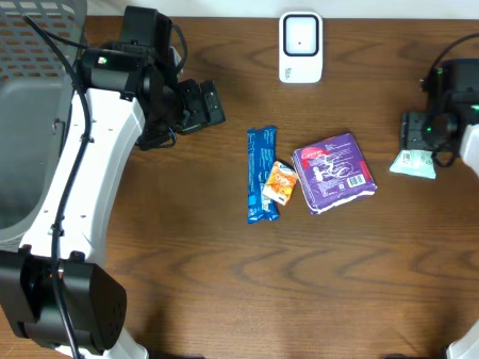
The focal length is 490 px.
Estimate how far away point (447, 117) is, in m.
0.650
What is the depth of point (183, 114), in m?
0.676
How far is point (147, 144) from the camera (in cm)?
72.5
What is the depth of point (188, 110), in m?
0.683
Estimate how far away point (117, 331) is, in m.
0.503
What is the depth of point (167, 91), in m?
0.632
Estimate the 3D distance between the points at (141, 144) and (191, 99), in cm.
11.0
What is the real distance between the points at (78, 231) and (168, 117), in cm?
25.3
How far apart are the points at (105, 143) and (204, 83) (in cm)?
26.7
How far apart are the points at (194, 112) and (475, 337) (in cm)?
47.5
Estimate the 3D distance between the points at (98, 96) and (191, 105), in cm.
19.9
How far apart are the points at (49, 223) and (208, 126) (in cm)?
30.4
